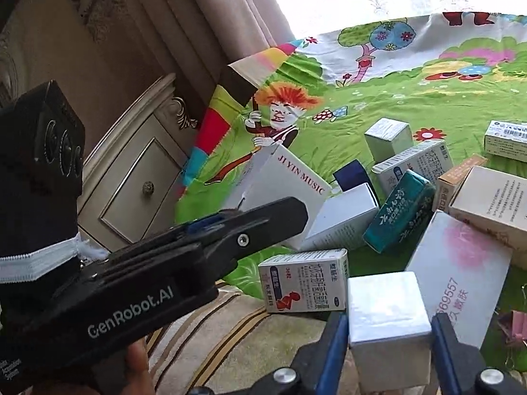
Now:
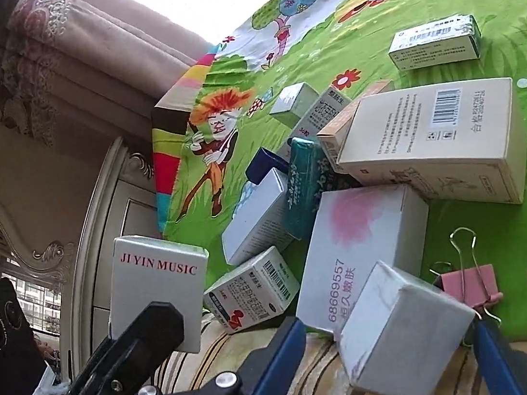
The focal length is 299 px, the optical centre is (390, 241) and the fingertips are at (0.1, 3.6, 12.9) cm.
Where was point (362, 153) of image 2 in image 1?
[474, 208]
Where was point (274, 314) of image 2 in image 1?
[334, 308]
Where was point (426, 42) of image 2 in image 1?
[517, 140]
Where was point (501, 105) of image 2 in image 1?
out of view
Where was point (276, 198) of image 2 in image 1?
[367, 210]
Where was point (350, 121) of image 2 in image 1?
[463, 179]
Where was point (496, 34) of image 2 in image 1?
out of view
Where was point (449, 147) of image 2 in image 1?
out of view
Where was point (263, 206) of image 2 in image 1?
[351, 212]
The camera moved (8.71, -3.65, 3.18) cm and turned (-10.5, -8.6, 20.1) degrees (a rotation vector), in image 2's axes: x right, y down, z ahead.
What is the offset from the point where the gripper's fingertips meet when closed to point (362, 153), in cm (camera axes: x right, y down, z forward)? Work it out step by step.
Same point in image 1: (474, 208)
Lens distortion: small
With the camera's turn undone = (474, 208) rotated by (10.5, 8.6, -20.1) degrees = (501, 110)
Shift in x = 501 - 362 = 139 px
Pixels from centre = 501 - 390 = 111 px
Depth = (focal length × move right - pixels from centre × move ahead) / shift = (299 × 8.71 - 111 × 3.18) / 139 = (2604.29 - 352.98) / 139 = 2251.31 / 139 = 16.2 cm
Right of the camera ≈ -1.6 cm
Down from the camera ≈ -4.9 cm
From the fingertips = (right, down, depth) - fingertips = (-1.6, -4.9, 16.2) - (0.1, 3.6, 12.9) = (-1.7, -8.5, 3.3) cm
Would the fingertips close on that exact spot? no
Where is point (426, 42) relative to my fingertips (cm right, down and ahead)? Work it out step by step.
Same point in image 1: (517, 140)
Lens distortion: too large to triangulate
Estimated depth ≈ 19.6 cm
Right of the camera ≈ 2.9 cm
Down from the camera ≈ -15.8 cm
From the fingertips = (right, down, depth) - fingertips = (2.9, -15.8, 19.6) - (0.1, 3.6, 12.9) = (2.8, -19.4, 6.7) cm
Would the fingertips close on that exact spot? no
